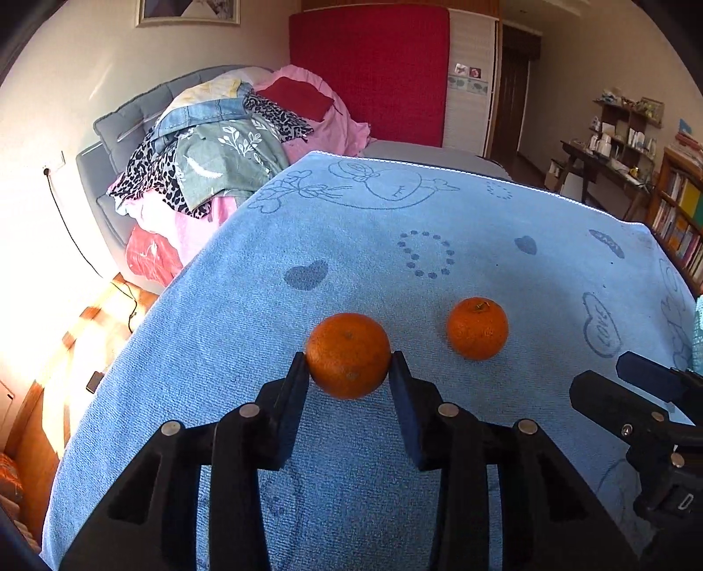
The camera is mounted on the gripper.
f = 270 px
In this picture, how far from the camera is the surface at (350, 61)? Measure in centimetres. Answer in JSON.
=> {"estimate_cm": 211.9}
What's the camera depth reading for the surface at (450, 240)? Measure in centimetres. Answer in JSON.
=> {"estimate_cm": 24.5}
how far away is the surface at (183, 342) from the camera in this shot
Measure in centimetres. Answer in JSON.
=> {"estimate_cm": 15.5}
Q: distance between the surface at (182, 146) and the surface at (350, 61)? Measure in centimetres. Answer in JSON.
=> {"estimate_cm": 249.7}
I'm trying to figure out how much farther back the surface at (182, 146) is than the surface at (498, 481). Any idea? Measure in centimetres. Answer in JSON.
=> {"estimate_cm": 58.7}
